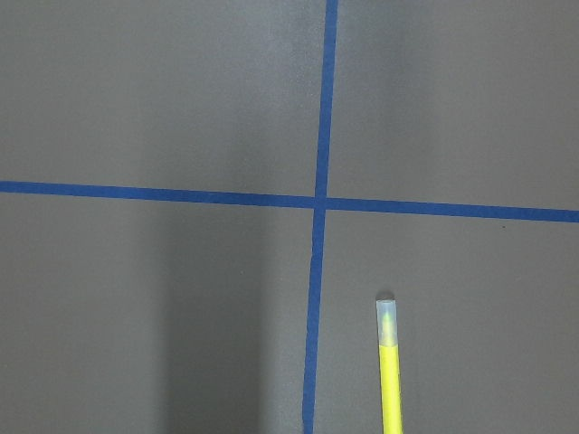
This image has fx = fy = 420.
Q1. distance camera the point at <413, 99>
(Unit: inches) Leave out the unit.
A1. 13.9

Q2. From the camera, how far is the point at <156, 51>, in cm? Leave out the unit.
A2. 36.5

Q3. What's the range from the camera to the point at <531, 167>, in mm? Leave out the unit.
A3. 348

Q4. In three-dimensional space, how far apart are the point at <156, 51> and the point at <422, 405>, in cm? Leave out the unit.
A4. 37.9

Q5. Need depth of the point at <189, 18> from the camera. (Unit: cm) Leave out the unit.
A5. 36.4

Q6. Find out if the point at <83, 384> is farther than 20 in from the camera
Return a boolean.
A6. False

